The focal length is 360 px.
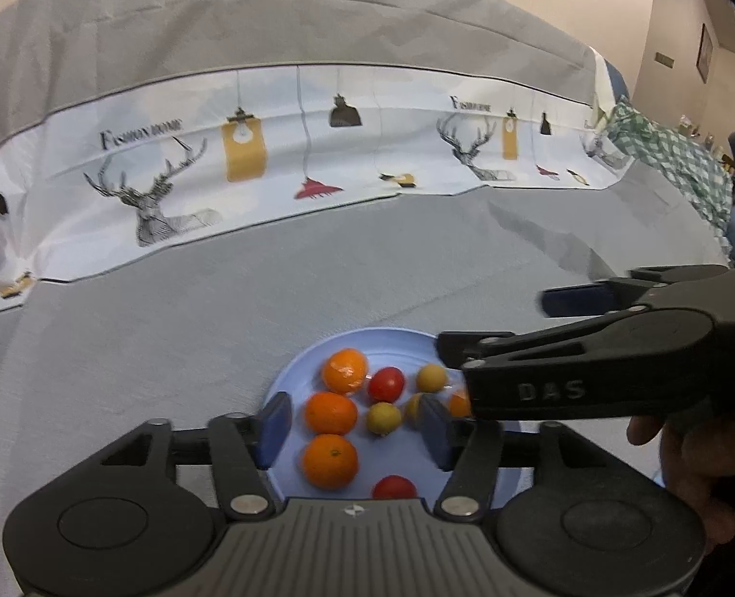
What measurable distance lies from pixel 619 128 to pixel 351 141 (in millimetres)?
1009

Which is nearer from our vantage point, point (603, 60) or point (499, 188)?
point (499, 188)

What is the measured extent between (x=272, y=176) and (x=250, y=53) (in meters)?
0.208

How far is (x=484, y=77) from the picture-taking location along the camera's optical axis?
2.138ft

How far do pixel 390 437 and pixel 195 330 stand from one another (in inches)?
8.15

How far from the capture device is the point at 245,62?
0.439 m

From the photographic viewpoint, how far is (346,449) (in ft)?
0.736

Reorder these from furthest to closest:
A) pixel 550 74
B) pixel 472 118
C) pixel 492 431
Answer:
pixel 550 74
pixel 472 118
pixel 492 431

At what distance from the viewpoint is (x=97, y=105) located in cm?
34.0

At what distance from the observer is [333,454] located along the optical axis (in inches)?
8.63

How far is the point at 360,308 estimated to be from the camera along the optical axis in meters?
0.371

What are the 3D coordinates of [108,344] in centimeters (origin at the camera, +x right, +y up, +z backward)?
(-25.3, -4.3, -28.4)

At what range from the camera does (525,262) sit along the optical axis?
481 mm

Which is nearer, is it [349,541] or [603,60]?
[349,541]

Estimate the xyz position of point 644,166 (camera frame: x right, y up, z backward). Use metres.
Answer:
(0.862, 0.422, -0.816)

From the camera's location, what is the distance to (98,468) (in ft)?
0.186

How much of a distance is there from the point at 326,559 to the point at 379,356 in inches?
10.67

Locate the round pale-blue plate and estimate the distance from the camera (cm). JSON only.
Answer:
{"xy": [395, 340], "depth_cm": 32.1}
